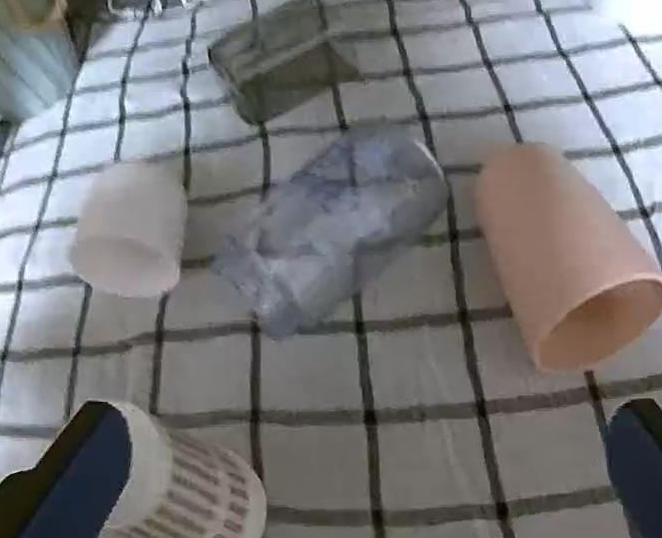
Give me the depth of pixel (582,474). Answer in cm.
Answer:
26.5
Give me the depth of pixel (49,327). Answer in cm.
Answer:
37.9
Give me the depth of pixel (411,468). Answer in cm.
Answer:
28.7
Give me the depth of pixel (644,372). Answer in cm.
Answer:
28.4
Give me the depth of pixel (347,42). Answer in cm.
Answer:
47.5
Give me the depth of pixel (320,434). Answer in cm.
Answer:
30.6
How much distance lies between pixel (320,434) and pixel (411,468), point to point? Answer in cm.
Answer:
4.9
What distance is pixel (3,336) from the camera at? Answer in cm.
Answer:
38.2
